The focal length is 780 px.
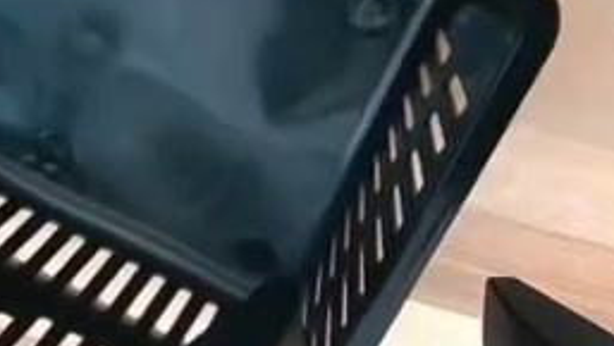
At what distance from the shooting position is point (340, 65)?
0.17 metres

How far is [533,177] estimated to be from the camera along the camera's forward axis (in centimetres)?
15.9

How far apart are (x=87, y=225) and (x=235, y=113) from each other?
4.6 centimetres

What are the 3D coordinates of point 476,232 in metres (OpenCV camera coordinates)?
(0.037, 0.013, 0.166)

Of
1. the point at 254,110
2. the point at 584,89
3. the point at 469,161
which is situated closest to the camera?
the point at 469,161

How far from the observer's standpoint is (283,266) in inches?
7.22

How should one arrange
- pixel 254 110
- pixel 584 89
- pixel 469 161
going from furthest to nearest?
1. pixel 254 110
2. pixel 584 89
3. pixel 469 161

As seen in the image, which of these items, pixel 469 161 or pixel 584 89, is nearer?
pixel 469 161

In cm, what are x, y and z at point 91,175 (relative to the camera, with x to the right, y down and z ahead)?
(-5.1, 0.1, 18.7)

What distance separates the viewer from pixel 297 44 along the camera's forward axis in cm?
16.5

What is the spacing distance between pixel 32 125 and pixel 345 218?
0.256 ft

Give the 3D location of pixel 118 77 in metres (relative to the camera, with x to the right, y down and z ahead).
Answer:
(-0.043, -0.022, 0.177)

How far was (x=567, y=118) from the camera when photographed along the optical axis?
15.4 centimetres

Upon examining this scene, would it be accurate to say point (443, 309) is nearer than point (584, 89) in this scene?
No

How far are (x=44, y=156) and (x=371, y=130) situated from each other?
80 millimetres

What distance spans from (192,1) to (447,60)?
57 mm

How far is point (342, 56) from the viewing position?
0.16 meters

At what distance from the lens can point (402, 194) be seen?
14.7 centimetres

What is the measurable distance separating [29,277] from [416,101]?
91 millimetres

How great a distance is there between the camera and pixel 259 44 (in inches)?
6.59

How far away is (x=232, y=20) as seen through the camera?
6.57 inches

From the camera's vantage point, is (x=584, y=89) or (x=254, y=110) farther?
(x=254, y=110)

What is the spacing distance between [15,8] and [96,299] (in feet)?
0.22
